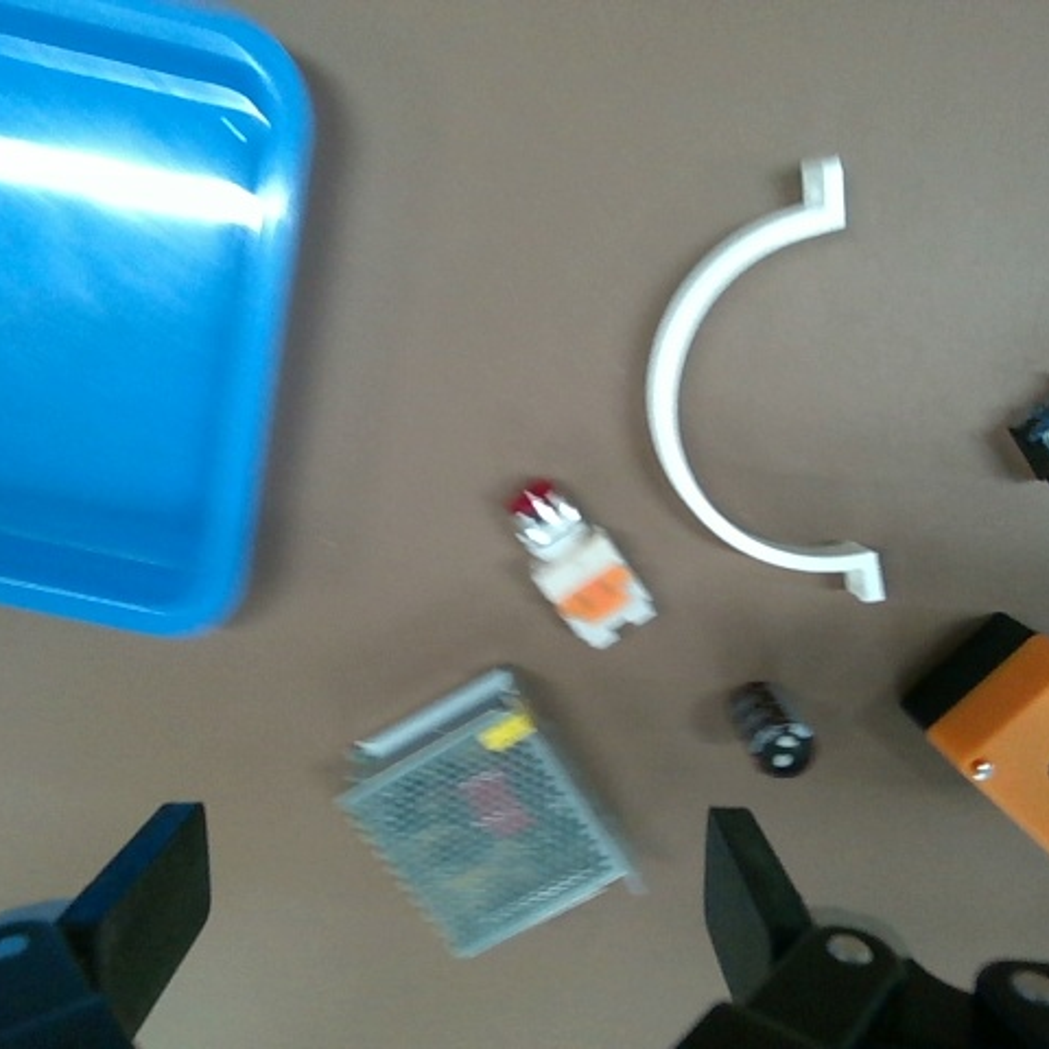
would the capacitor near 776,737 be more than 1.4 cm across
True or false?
True.
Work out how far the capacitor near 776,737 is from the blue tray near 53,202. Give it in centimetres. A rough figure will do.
40 cm or so.
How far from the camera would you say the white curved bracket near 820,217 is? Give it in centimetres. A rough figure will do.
About 35 cm.
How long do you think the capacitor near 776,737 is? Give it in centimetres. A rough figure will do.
Best guess, 5 cm.
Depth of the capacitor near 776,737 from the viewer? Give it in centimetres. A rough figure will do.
Roughly 39 cm from the viewpoint.
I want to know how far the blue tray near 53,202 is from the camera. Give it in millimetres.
About 368 mm.
